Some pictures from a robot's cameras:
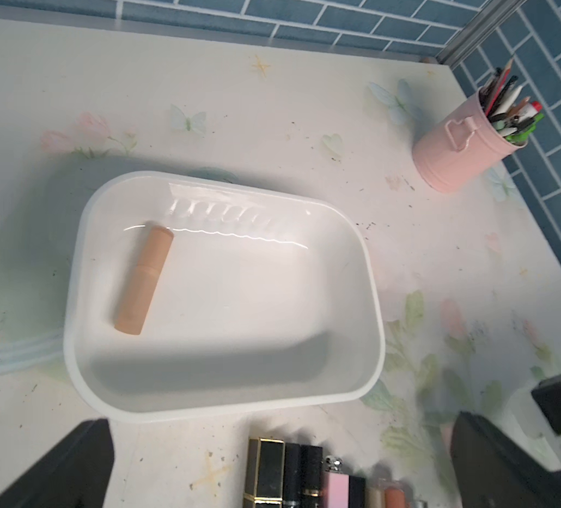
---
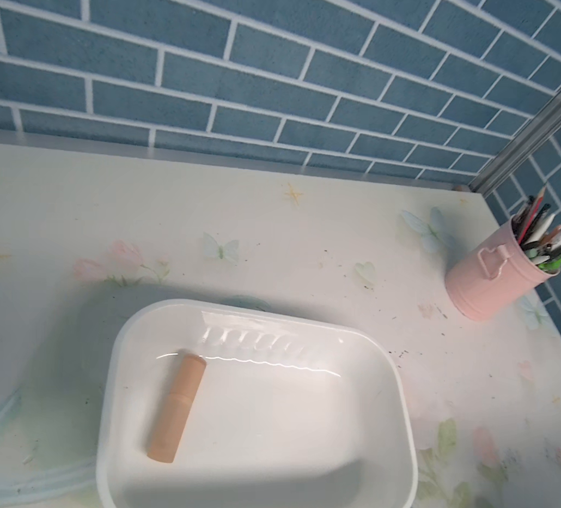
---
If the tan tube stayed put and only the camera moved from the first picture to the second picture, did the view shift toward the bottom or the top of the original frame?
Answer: the top
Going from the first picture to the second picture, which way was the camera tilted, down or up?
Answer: up
